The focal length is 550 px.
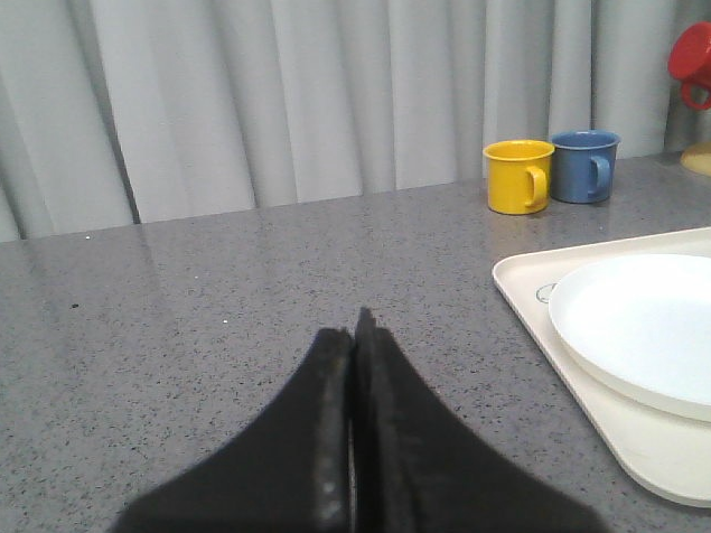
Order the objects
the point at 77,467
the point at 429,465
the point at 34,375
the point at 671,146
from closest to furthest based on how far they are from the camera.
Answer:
the point at 429,465
the point at 77,467
the point at 34,375
the point at 671,146

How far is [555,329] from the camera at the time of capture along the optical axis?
1.372ft

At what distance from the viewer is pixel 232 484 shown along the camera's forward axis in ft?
0.21

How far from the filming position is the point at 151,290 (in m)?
0.55

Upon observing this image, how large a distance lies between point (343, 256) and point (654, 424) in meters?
0.33

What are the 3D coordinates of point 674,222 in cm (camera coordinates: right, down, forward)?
(33.1, -4.6, 57.2)

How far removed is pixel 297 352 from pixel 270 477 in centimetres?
36.9

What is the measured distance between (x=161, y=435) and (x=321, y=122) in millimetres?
455

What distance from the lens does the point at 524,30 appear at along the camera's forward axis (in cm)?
67.7

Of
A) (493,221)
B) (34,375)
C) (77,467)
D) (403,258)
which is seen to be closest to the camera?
(77,467)

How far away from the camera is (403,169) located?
0.74 meters

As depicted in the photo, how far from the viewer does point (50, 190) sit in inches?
27.35

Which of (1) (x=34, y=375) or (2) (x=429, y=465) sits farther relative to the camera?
(1) (x=34, y=375)

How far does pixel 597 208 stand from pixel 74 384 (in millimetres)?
548

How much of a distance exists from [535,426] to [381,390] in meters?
0.28

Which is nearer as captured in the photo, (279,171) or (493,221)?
(493,221)

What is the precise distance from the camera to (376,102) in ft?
2.33

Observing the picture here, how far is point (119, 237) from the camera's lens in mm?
693

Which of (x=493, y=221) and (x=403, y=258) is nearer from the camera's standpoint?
(x=403, y=258)

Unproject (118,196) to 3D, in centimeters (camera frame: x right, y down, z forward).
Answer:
(-30.7, -9.1, 71.2)

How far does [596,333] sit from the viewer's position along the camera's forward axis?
0.41m

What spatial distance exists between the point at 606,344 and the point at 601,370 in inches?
2.34

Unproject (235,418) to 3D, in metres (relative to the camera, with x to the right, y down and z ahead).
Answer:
(-0.080, 0.101, 0.372)
